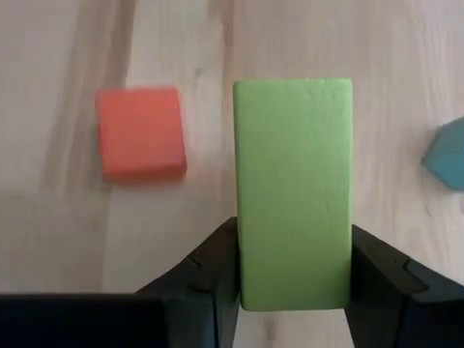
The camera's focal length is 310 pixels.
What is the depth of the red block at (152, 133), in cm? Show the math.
Actual span ≈ 2.8 cm
Opposite edges: (99, 139), (182, 131)
Apparent span = √((182 - 99)² + (139 - 131)²) = 83 px
Distance = focal length · actual span / apparent span = 310 · 2.8 / 83 = 10.5 cm
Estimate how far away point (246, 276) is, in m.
0.081
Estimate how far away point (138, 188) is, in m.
0.136
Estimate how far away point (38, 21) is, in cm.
13.7
